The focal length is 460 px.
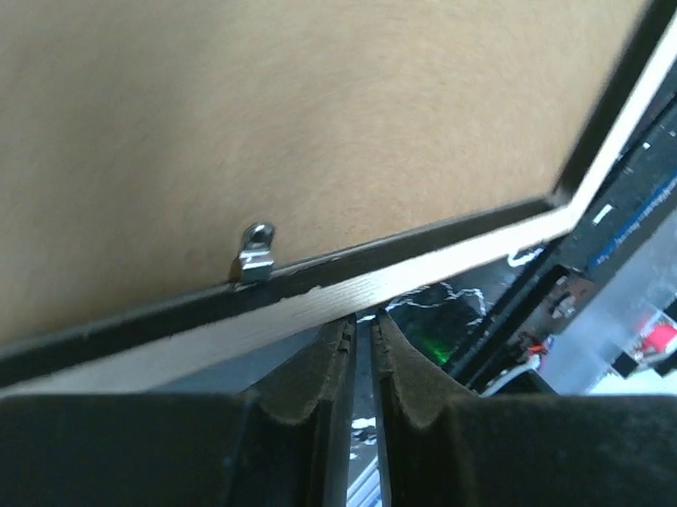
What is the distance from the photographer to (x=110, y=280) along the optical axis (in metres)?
0.107

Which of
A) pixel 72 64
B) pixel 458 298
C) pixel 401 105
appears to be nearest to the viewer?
pixel 72 64

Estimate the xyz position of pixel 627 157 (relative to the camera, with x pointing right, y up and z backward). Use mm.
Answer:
(147, 49, -222)

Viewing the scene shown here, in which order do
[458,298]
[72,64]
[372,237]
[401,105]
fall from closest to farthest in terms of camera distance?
1. [72,64]
2. [401,105]
3. [372,237]
4. [458,298]

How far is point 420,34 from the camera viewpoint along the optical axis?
110 millimetres

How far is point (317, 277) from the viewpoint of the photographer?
14.0 cm

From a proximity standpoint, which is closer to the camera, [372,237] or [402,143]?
[402,143]

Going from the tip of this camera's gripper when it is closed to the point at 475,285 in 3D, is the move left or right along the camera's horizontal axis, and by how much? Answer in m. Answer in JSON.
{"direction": "right", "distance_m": 0.058}

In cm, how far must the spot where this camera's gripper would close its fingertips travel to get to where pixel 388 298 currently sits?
1.9

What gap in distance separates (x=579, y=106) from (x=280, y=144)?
0.430 feet

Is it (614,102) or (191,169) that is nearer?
(191,169)

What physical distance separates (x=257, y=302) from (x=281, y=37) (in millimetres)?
69

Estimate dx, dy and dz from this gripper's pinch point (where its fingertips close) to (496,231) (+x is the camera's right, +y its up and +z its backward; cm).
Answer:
(5.5, 2.8, -2.8)

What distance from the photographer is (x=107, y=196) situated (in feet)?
0.308

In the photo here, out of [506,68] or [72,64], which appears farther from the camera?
[506,68]

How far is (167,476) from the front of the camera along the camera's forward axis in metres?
0.030

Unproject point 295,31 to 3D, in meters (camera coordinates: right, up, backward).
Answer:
(-0.008, 0.044, -0.091)

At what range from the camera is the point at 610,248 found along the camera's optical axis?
0.953ft

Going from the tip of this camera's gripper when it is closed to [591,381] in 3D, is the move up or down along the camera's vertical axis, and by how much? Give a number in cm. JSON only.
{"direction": "down", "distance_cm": 17.1}

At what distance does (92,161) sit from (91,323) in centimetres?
4.4

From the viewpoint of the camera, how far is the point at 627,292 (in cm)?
40.2

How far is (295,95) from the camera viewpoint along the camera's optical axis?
10.1 cm

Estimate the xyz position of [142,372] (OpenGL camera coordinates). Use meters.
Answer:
(-0.050, -0.030, -0.119)

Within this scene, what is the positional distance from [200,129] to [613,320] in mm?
486

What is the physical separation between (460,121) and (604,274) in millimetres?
247

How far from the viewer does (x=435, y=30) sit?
0.112 m

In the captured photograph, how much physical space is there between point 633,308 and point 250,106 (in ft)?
1.687
